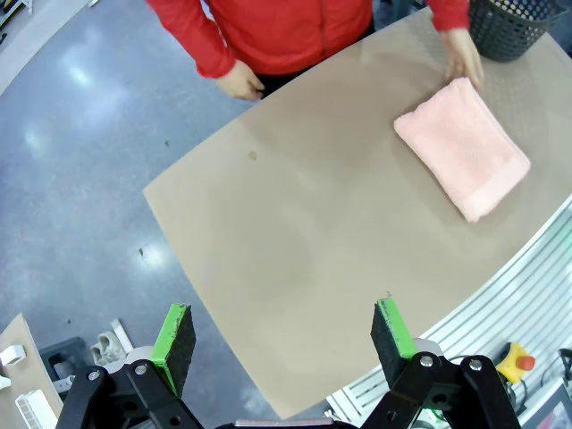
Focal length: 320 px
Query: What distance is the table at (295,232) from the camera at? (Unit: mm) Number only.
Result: 641
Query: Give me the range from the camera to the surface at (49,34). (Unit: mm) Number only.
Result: 2215
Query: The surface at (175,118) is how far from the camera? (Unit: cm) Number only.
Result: 174.9
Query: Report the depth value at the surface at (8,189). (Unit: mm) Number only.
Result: 1954
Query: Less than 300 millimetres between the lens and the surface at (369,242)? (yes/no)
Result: No.
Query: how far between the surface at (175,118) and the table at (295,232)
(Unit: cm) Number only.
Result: 142.6
